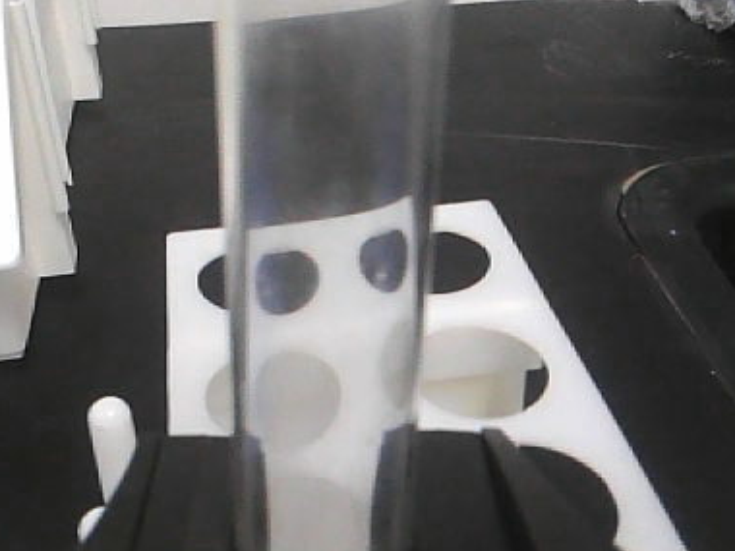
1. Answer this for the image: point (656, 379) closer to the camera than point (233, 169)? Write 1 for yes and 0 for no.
0
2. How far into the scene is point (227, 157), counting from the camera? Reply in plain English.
89 mm.
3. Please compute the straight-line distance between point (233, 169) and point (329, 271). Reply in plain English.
They're about 13 mm apart.
